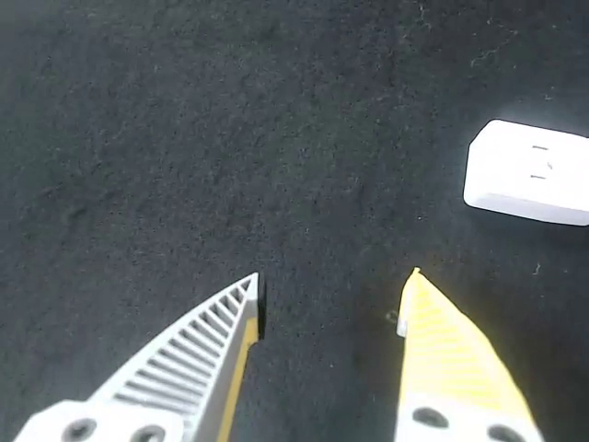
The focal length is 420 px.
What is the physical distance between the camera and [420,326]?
10.4 centimetres

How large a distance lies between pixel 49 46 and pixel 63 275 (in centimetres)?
13.0

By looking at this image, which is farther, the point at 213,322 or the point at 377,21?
the point at 377,21

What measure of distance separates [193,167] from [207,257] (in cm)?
4.4

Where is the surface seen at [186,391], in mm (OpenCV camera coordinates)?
(-19, 35, 83)

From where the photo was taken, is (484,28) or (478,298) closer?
(478,298)

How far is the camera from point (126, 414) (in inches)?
2.84

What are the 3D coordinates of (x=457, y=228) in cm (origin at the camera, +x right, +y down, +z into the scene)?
(6.9, 0.5, 16.8)

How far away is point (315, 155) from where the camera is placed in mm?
187

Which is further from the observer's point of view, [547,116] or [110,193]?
[110,193]

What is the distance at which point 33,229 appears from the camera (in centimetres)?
20.1

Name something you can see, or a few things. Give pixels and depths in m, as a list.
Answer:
- socket block [529,173]: 0.149 m

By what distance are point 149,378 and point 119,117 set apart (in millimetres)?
159

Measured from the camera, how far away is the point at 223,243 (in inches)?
7.21

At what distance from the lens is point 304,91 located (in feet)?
0.65

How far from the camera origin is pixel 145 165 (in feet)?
0.66

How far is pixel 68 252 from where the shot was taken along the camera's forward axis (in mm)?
194
